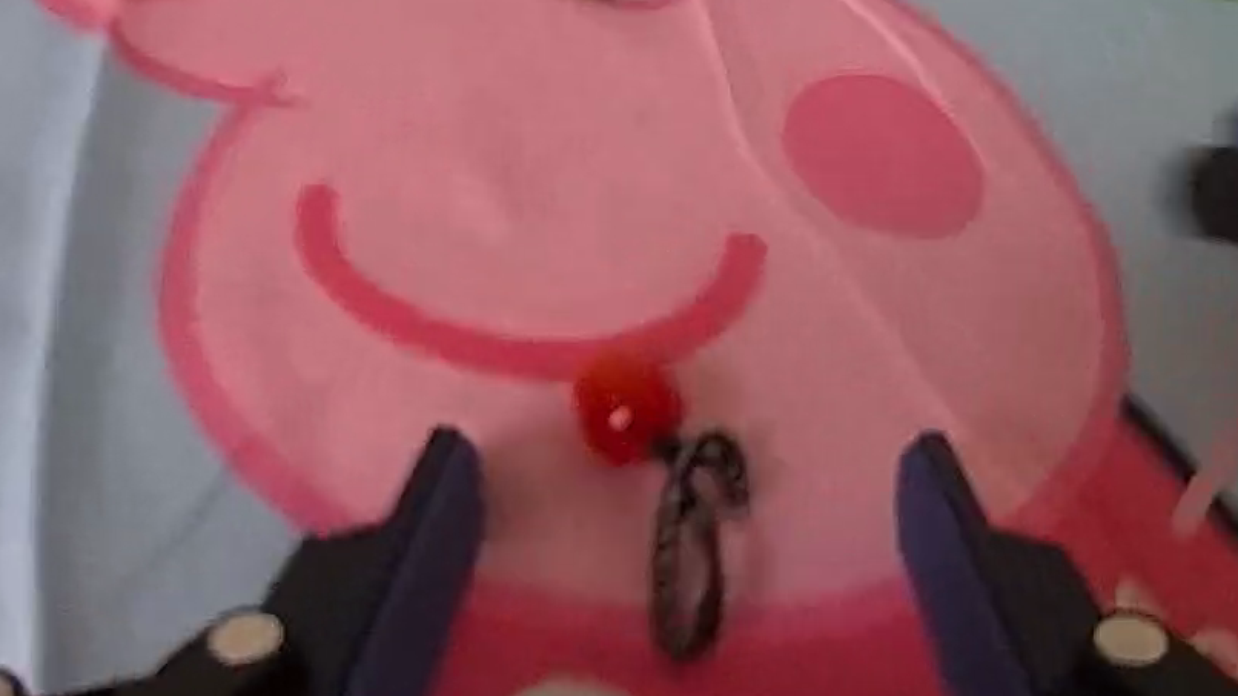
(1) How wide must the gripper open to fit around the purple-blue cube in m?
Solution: purple-blue cube not found
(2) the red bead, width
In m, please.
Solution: 0.015
